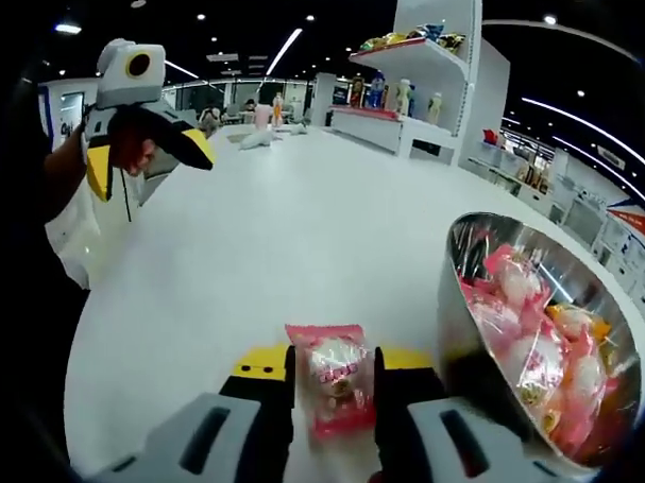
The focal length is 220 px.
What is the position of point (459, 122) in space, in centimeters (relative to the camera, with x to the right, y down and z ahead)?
(62.4, -55.3, 78.7)

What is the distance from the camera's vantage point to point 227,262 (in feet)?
0.65

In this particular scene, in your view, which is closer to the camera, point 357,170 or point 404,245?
point 404,245

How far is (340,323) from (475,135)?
3.08m

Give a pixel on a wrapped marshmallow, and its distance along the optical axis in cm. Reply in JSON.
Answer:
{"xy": [333, 378], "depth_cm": 9.6}

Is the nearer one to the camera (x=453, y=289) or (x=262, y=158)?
(x=453, y=289)

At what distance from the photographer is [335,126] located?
127.7cm

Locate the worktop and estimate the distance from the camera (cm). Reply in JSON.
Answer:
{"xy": [262, 251], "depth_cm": 21.9}

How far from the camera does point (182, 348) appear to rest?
0.12 m

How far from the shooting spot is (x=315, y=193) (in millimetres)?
361

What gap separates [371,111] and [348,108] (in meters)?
0.24

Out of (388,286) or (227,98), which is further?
(227,98)

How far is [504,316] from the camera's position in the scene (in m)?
0.09

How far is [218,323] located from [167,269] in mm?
88

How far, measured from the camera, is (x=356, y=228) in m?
0.28

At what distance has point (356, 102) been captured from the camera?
3.680 ft

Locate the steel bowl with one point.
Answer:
(485, 334)

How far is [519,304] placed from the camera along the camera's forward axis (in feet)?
0.32

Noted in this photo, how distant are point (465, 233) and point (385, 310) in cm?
8.8

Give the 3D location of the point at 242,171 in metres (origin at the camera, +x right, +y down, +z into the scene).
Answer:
(-0.167, -0.145, 0.432)
